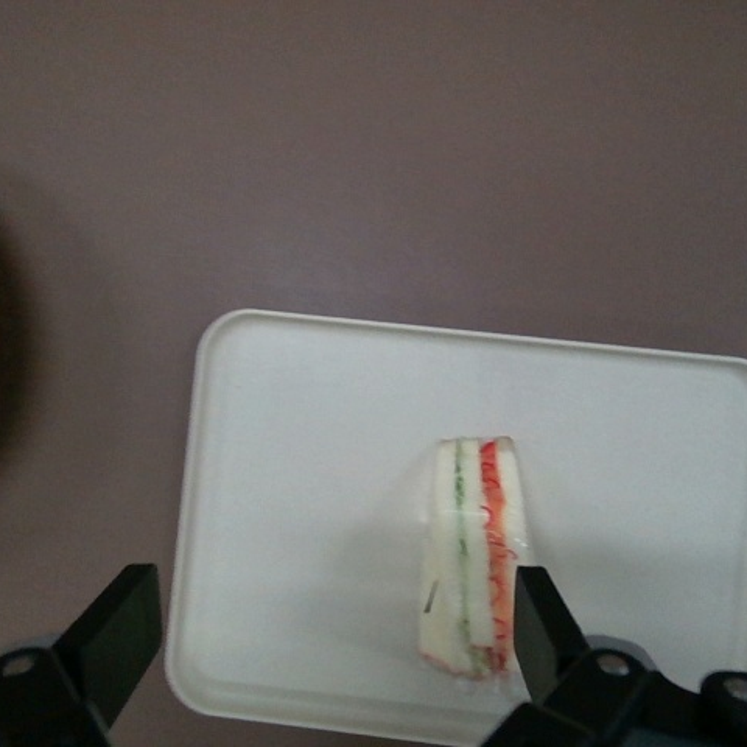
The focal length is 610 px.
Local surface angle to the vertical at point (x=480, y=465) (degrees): 46
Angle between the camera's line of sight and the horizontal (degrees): 86
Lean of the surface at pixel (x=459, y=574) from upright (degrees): 48
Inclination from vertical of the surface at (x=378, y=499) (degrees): 90
